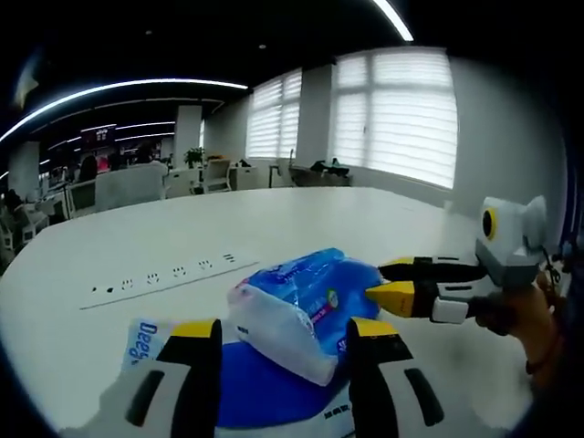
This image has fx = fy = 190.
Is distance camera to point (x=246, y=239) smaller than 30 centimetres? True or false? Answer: false
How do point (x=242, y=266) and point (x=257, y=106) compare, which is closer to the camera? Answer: point (x=242, y=266)
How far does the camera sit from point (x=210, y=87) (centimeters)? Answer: 353.0
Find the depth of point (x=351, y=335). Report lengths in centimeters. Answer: 9.6
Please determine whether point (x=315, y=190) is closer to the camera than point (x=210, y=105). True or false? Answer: true
